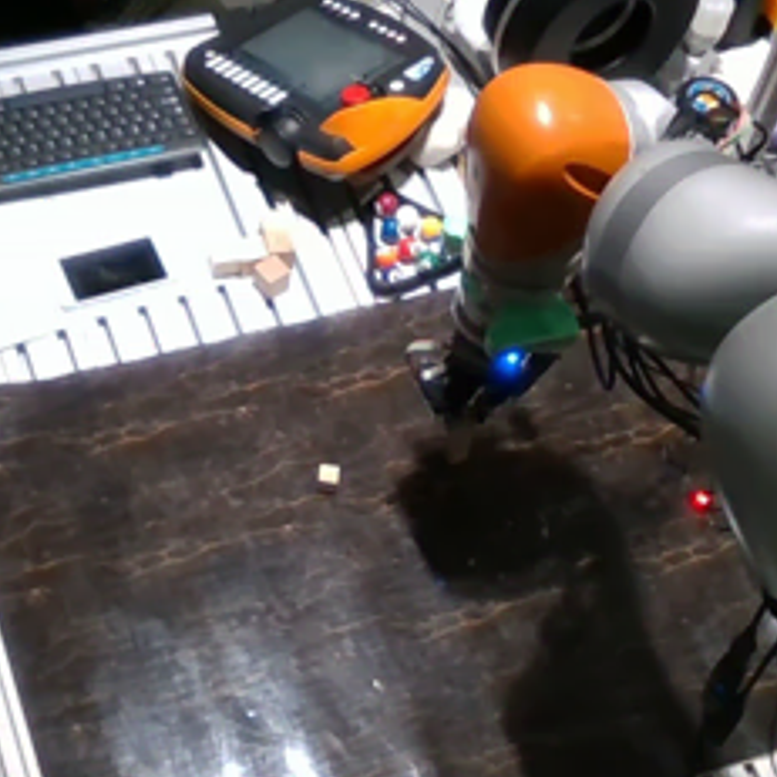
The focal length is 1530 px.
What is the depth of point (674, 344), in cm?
100.7
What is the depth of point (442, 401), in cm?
144.7
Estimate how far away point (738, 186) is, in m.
0.97
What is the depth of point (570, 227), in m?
1.16
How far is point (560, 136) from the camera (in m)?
1.11
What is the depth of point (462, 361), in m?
1.40
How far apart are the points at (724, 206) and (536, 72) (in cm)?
23.3
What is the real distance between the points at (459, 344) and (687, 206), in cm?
42.4
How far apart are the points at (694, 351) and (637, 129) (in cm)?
24.2
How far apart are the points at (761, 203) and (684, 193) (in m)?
0.05
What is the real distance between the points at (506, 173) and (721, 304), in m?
0.24
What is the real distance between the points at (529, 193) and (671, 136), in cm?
12.2
